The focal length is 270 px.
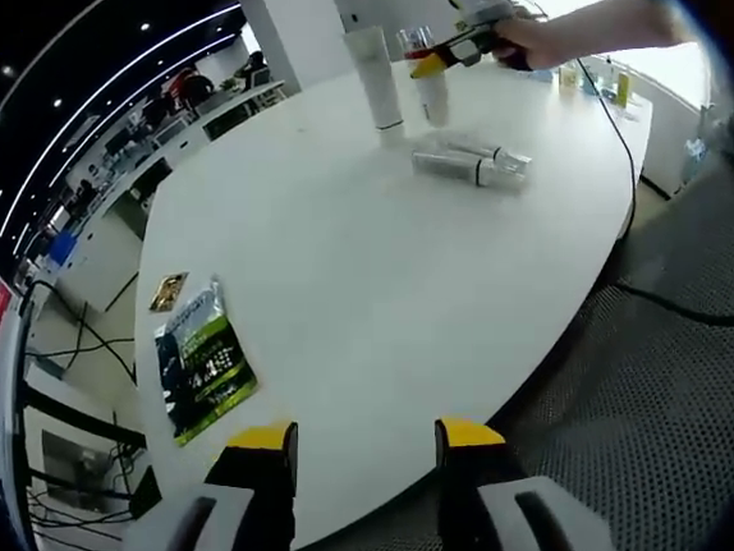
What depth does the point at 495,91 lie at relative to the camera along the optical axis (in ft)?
1.623

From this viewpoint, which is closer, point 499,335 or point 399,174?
point 499,335

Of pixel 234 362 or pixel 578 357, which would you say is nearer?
pixel 578 357

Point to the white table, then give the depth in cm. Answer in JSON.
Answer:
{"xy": [363, 270], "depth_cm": 23.1}

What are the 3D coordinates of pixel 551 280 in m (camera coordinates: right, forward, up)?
(0.148, 0.180, -0.001)

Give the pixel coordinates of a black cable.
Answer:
(633, 177)

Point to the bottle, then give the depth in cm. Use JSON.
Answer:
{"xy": [432, 100], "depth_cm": 30.9}

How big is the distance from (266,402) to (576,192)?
37.7 cm

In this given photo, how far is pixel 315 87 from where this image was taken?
928 millimetres

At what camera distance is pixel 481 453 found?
69 mm

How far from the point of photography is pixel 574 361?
0.141m

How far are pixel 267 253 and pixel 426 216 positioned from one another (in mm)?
171

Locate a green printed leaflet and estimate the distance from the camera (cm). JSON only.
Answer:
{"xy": [203, 359], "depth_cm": 21.1}

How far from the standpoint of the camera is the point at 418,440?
0.139 m

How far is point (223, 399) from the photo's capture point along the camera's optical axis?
18.4 cm

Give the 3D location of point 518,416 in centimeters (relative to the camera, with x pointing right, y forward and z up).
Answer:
(9.8, 13.5, -8.7)

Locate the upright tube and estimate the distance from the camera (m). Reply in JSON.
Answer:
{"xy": [376, 81], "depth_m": 0.285}

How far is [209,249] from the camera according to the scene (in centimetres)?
32.7

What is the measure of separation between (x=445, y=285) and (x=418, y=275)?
0.078 ft

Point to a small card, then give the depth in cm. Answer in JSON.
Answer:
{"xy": [169, 289], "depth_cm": 30.2}

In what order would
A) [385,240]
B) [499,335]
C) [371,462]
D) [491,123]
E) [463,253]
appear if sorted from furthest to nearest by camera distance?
[491,123] > [385,240] > [463,253] > [499,335] > [371,462]

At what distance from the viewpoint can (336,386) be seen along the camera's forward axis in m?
0.174

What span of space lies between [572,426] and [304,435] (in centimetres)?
18.0
